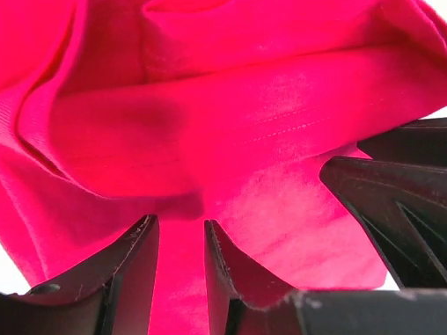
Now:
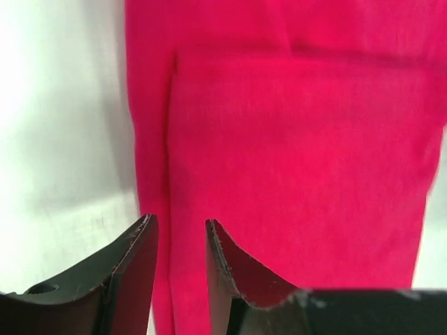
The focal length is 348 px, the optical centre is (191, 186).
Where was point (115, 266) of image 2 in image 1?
on the gripper
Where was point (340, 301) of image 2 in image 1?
on the gripper
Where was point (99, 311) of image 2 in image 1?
on the gripper
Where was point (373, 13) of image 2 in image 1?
out of view
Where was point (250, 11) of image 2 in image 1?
out of view
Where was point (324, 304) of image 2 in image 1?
on the gripper
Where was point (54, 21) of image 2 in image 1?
out of view
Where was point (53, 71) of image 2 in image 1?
out of view
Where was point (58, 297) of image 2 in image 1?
on the gripper
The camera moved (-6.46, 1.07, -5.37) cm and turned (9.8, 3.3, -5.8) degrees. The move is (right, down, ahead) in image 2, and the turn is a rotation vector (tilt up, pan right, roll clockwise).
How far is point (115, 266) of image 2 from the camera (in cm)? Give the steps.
In image 1: it moves with the camera, so can't triangulate
Depth by eye ≈ 8.9 cm
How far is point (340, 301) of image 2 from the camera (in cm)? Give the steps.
In image 1: it moves with the camera, so can't triangulate
Depth by eye ≈ 3.2 cm
